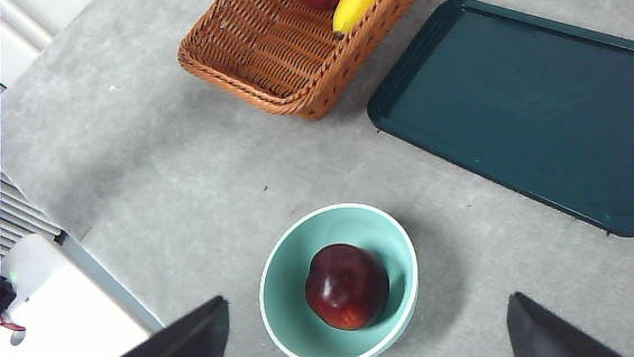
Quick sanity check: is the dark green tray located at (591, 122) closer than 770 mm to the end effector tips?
yes
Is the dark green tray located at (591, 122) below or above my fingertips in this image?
above
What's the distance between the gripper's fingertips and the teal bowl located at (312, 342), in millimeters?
259
